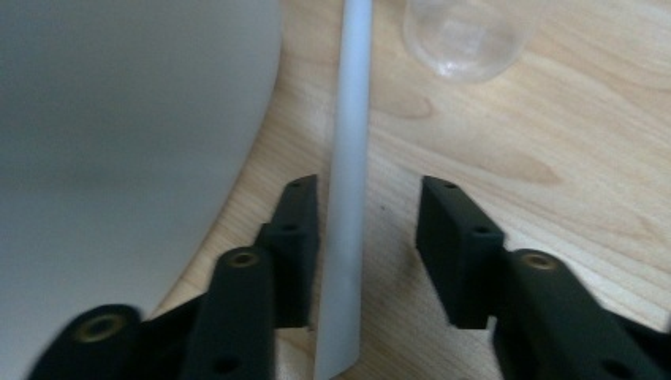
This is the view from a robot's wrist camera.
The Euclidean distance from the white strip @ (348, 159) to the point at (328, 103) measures 28 mm.
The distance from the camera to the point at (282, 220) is 78 mm.
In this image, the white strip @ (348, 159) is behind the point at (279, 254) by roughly 49 mm.
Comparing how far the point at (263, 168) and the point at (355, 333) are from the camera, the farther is the point at (263, 168).
